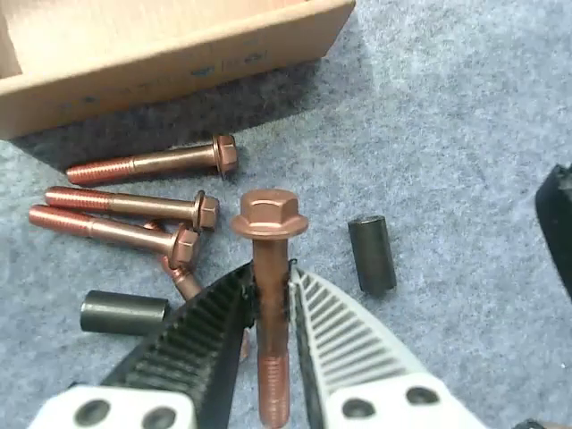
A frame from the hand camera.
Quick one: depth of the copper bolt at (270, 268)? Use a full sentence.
From the lens, the copper bolt at (270, 268) is about 114 millimeters away.
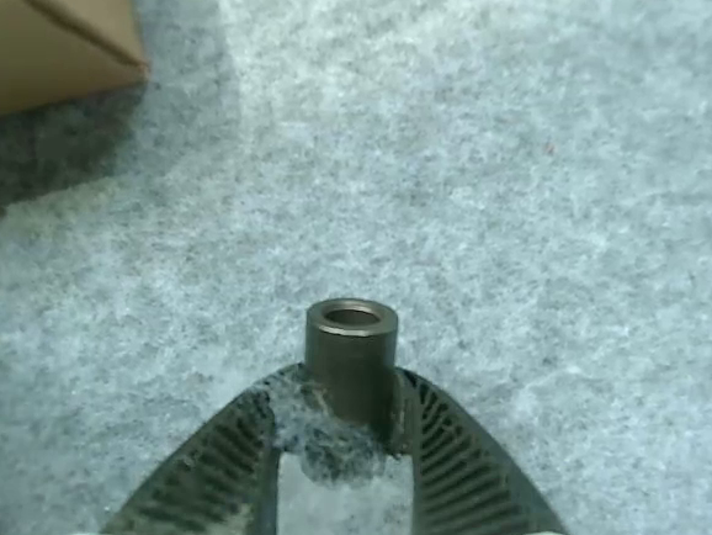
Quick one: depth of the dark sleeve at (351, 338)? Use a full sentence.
From the lens, the dark sleeve at (351, 338) is about 102 millimeters away.
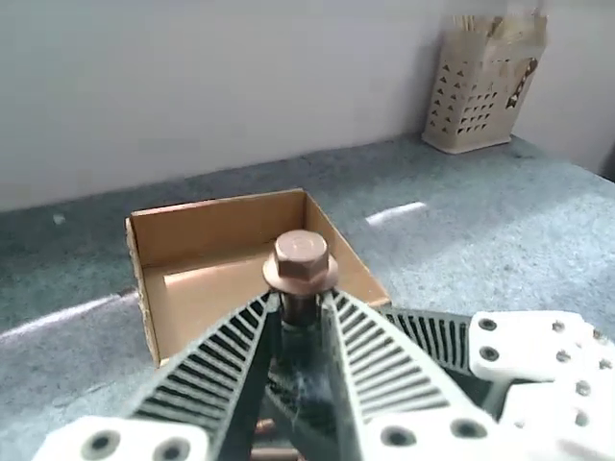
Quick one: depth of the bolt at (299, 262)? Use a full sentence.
From the lens, the bolt at (299, 262) is about 113 millimeters away.
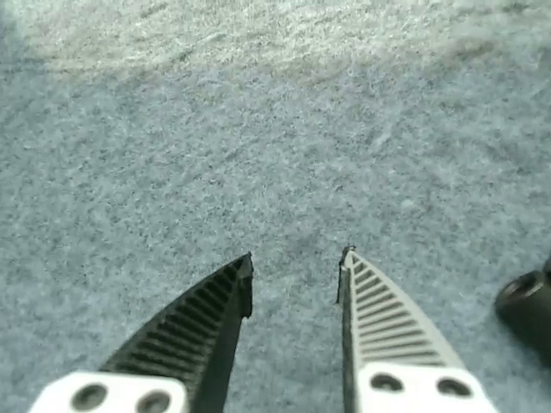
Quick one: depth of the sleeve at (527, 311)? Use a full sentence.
From the lens, the sleeve at (527, 311) is about 120 millimeters away.
